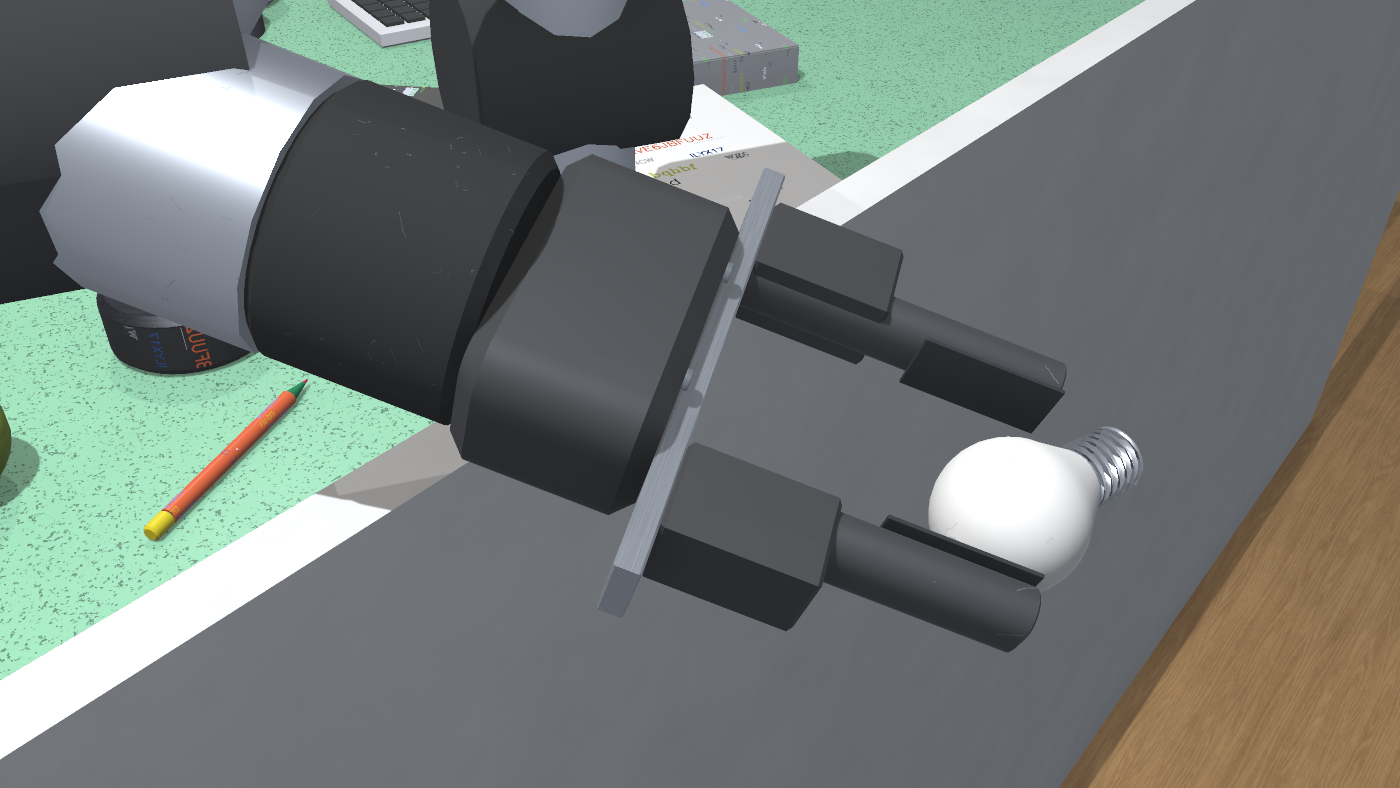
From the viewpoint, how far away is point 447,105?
1.854 ft

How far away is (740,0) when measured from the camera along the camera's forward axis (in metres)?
1.129

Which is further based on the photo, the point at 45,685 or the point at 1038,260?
the point at 1038,260

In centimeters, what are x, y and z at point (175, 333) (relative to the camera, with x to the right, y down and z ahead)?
(-26.3, -3.0, 60.7)

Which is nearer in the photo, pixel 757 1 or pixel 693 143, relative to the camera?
pixel 693 143

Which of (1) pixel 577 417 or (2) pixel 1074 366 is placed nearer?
(1) pixel 577 417

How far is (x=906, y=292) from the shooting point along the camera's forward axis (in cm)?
49.3

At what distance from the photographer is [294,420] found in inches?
23.40

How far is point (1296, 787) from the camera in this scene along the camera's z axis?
50.21 inches

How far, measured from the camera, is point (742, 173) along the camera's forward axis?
783 mm

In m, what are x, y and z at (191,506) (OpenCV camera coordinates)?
(-0.226, 0.050, 0.539)

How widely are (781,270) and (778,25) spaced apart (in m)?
0.838

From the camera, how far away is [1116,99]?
0.602 meters

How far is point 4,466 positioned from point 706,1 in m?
0.688

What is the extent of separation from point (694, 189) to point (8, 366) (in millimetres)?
397

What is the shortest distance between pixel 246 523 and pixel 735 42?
1.900ft

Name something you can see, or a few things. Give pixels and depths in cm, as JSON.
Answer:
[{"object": "pen", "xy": [221, 464], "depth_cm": 55.5}]

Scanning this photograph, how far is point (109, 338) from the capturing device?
0.625m
